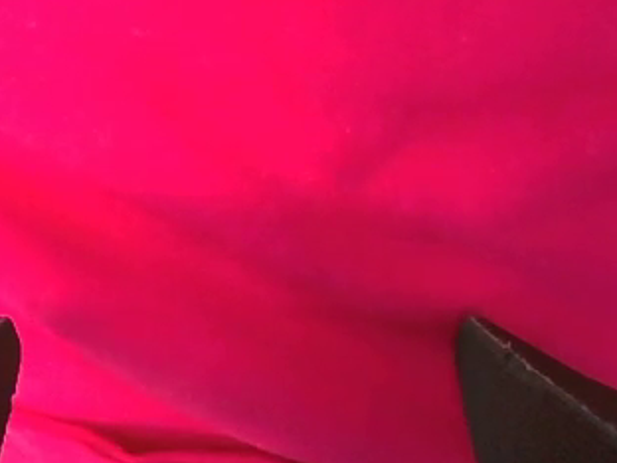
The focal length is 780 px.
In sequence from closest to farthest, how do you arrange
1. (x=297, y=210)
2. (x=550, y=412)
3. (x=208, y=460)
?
(x=550, y=412) → (x=297, y=210) → (x=208, y=460)

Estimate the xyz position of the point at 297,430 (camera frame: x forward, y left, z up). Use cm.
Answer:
(17.5, 0.3, -4.5)

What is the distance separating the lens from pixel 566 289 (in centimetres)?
15.3

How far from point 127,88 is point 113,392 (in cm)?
7.2

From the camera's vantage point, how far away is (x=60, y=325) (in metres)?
0.177

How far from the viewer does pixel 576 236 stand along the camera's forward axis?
15.0 centimetres

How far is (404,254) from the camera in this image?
158 millimetres

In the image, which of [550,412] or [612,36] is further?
[612,36]

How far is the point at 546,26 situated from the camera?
0.139m

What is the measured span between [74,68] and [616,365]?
0.125 meters

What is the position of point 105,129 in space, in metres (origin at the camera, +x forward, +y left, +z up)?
(0.165, 0.044, 0.022)

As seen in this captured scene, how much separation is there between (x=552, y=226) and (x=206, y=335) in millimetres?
77

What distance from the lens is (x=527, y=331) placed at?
0.157m

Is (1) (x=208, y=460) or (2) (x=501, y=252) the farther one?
(1) (x=208, y=460)

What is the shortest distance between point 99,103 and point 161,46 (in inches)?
0.75

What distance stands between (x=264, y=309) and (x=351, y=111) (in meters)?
0.048

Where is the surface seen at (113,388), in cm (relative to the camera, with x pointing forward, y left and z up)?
(18.2, 4.6, -3.7)

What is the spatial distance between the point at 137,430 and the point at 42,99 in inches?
3.20

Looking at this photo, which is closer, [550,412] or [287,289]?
[550,412]

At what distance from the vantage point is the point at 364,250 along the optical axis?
160 millimetres

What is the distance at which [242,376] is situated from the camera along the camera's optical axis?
175 mm

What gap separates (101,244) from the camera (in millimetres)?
173

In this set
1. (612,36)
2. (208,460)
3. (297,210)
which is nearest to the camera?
(612,36)
